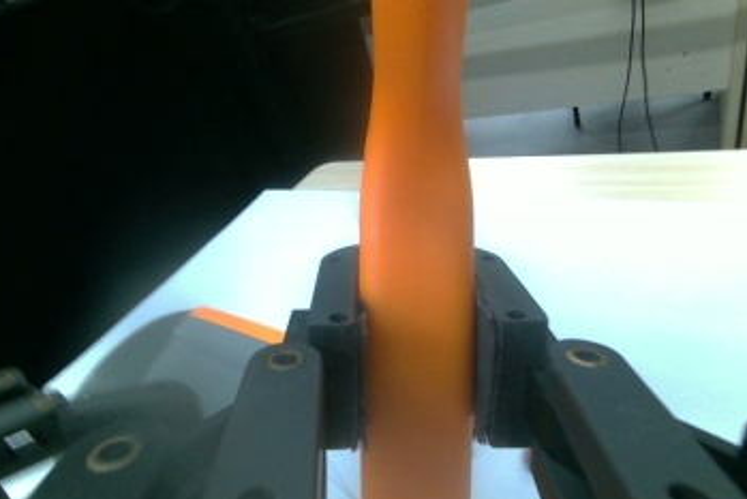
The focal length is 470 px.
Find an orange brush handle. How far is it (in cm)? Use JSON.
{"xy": [418, 208], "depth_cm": 8.0}
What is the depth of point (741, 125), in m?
1.18
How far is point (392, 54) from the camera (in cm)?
7.8
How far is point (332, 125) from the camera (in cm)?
132.4
